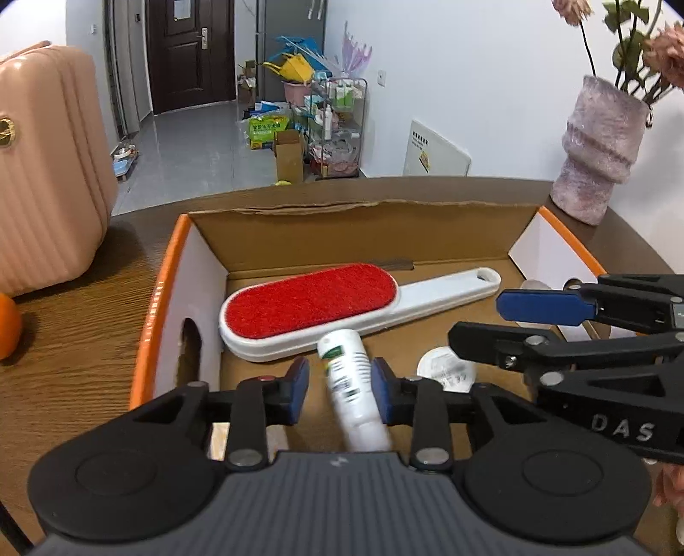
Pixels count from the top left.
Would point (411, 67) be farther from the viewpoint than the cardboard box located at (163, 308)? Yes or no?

Yes.

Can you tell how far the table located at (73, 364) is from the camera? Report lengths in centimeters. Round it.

Maybe 18 centimeters.

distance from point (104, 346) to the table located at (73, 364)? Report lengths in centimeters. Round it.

roughly 3 centimeters

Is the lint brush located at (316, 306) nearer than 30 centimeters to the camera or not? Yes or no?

Yes.

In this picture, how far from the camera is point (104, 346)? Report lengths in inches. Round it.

About 8 inches.

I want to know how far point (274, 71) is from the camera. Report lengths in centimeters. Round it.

I'd say 203 centimeters.

